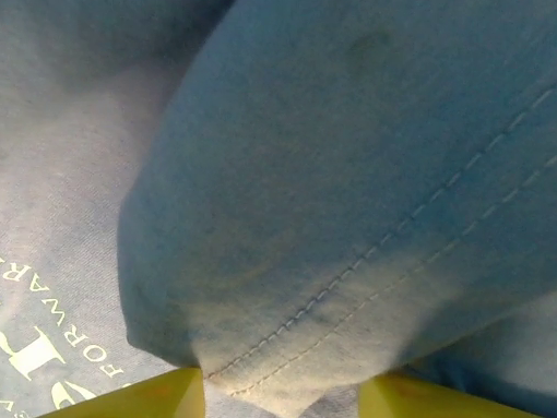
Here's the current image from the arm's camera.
Operator: Checking: how far is the spot at pixel (446, 180) from the spot at pixel (275, 82)? Measure in millimeters.
Robot: 31 millimeters
Operator: distance from camera to the spot at pixel (72, 34)? Measure in millimeters.
Robot: 88 millimeters
Operator: Find the depth of the spot at pixel (485, 241). Measure in millimeters.
Robot: 67 millimeters
Operator: What's the distance to the spot at pixel (446, 180) from the camera position? Measure in millimeters.
Robot: 67 millimeters
Operator: Camera distance of the spot at pixel (466, 98)? Measure in millimeters.
Robot: 62 millimeters
Operator: What's the camera's distance to the spot at pixel (239, 199)? Measure in millimeters.
Robot: 79 millimeters
Operator: depth of the spot at pixel (358, 307)
Measure in millimeters.
Robot: 79 millimeters
Operator: Estimate the distance between the camera and the spot at pixel (275, 82). Measure in millimeters.
Robot: 69 millimeters
